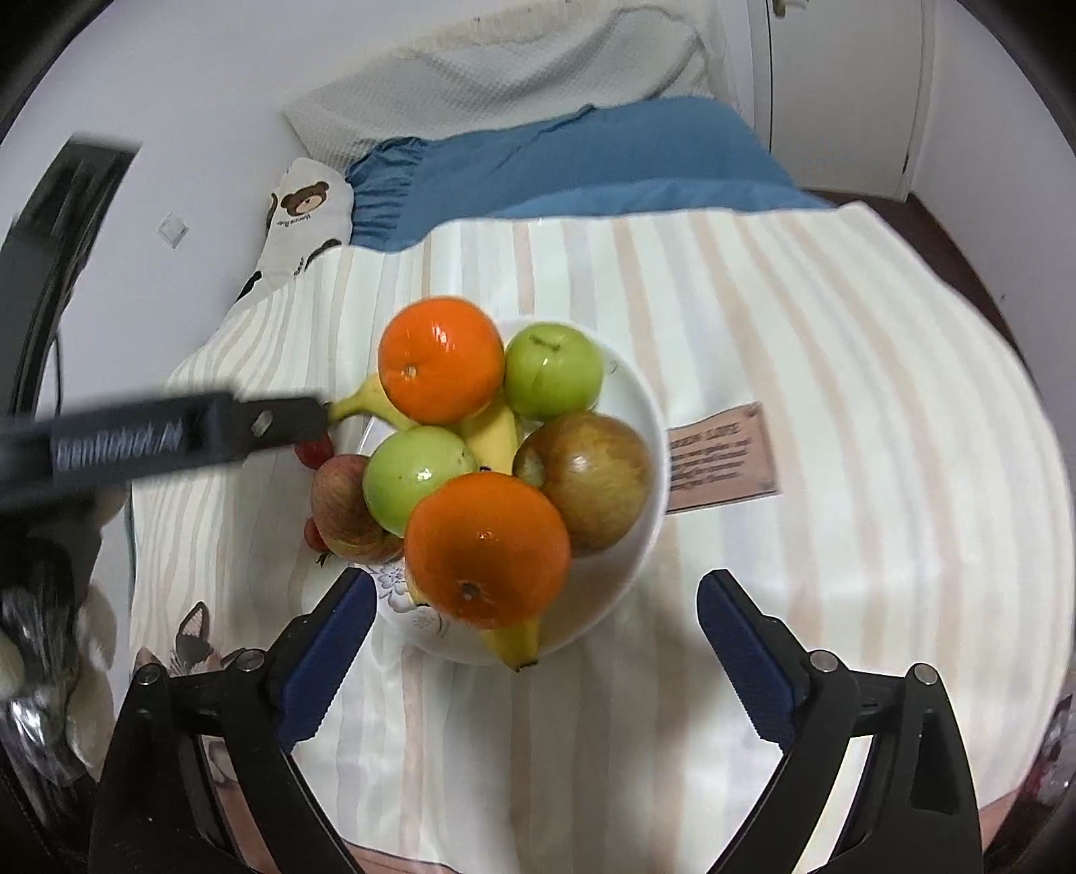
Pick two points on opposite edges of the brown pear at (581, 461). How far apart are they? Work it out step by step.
Real size: about 5.9 cm
Edge pixels: (550, 418), (631, 528)
Size in the image = sqrt((631 - 550)^2 + (528 - 418)^2) = 137 px
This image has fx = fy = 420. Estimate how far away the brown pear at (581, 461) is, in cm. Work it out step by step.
Distance from the camera = focal length * real size / size in the image = 420 * 5.9 / 137 = 18.1 cm
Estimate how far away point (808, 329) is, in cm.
19.5
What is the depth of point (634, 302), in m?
0.250
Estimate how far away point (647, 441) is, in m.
0.194
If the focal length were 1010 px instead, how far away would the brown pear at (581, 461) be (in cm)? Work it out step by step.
Distance from the camera = focal length * real size / size in the image = 1010 * 5.9 / 137 = 43.5 cm
